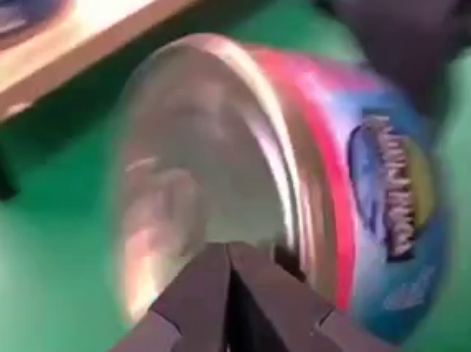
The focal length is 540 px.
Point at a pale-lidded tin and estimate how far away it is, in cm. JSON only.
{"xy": [279, 143], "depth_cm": 9.8}
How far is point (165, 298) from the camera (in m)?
0.08
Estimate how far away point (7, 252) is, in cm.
20.2
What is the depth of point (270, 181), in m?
0.10
